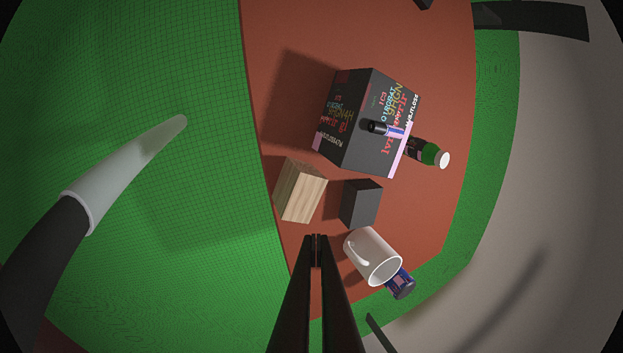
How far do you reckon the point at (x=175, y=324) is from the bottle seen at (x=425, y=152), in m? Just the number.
2.653

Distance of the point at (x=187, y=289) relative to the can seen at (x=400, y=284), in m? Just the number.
1.797

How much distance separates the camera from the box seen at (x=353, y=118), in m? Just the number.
0.231

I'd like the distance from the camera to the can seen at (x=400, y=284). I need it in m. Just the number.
0.419

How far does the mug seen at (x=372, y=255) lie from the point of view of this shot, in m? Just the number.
0.363

